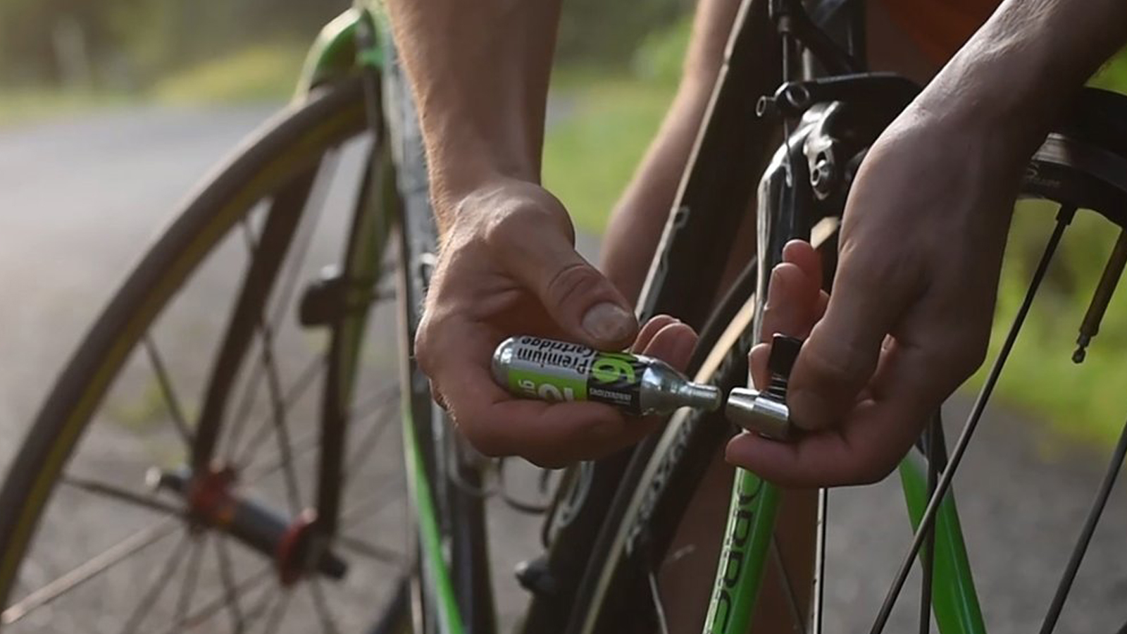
Query: Is the bicycle spoke @ (972,420) in excess of 500 millimeters from the lens?
[A] No
[B] Yes
Result: B
Query: Is the surface at (499,17) in excess of 3000 millimeters from the lens?
[A] Yes
[B] No
Result: B
Query: Is the surface at (604,376) in excess of 2000 millimeters from the lens?
[A] Yes
[B] No
Result: B
Query: Is the surface at (1124,110) in excess of 1400 millimeters from the lens?
[A] Yes
[B] No
Result: B
